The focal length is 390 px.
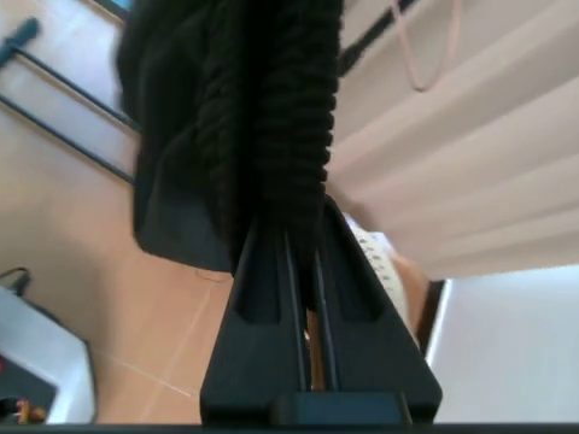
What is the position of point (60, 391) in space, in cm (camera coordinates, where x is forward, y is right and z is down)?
(80.7, -49.1, 37.6)

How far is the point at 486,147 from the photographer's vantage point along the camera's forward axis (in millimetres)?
952

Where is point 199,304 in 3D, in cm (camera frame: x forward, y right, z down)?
(125.1, -28.9, 28.3)

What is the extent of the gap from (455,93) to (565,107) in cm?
20.6

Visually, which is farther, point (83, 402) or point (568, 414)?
point (568, 414)

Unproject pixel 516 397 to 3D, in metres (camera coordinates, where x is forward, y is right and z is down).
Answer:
(1.153, 0.654, 0.520)

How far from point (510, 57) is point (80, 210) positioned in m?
1.158

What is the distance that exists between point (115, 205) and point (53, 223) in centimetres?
18.1

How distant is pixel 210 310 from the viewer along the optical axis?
1264mm

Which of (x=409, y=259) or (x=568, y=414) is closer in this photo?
(x=568, y=414)

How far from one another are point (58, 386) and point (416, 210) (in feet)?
3.669

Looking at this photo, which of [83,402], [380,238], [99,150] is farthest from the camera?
[380,238]

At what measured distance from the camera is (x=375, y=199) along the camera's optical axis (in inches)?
53.00

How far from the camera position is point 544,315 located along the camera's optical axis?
121.8cm

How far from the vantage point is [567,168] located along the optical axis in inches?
36.22

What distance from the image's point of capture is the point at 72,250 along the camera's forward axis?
1.114 metres

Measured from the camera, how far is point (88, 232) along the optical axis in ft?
3.756

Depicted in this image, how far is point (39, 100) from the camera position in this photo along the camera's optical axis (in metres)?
1.164

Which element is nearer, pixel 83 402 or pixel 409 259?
pixel 83 402

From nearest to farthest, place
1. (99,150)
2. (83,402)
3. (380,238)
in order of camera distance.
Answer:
(83,402)
(99,150)
(380,238)

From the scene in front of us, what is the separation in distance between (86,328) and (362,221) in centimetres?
102.1

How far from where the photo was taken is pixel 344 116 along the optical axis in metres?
1.087

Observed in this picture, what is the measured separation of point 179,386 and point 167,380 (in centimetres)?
4.2
